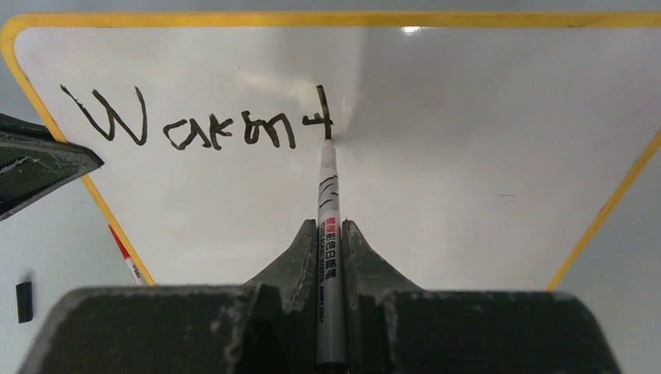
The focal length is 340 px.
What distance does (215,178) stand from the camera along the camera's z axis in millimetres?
218

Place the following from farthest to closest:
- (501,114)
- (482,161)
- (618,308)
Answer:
1. (618,308)
2. (482,161)
3. (501,114)

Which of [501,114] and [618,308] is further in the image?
[618,308]

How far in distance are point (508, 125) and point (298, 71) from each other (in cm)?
11.9

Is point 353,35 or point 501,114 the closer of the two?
point 353,35

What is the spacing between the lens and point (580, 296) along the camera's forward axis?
34.8 cm

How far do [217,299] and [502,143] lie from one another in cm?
19.8

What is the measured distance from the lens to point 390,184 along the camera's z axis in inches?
8.52

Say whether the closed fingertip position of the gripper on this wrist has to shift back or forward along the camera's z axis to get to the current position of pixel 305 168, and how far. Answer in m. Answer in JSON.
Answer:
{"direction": "forward", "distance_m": 0.061}

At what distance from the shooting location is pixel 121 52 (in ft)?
0.547

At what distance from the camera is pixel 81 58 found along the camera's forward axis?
6.67 inches

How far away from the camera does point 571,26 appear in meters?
0.151

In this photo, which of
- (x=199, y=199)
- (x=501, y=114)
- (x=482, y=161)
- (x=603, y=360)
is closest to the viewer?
(x=603, y=360)

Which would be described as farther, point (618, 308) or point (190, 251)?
point (618, 308)

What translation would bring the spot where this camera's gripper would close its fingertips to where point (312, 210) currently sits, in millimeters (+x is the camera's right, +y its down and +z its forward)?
(-14, -2, 84)

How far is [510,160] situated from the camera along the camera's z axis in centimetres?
20.1

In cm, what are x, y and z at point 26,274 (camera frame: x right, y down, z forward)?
(-33.7, 9.5, 36.4)

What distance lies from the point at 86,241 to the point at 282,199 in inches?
11.04

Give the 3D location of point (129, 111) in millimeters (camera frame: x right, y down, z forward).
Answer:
(-115, -44, 189)

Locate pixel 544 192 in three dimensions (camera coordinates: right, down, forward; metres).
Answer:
(0.137, 0.003, 0.216)

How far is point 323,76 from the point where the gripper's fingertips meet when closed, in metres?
0.078

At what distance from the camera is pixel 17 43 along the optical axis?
0.543 ft

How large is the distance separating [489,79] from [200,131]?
0.160 m

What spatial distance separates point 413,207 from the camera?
0.228 m

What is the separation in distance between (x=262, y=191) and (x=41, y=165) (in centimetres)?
13.3

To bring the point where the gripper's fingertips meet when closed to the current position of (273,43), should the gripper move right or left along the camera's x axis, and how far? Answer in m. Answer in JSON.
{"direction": "left", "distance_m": 0.028}

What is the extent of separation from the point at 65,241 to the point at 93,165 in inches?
8.88
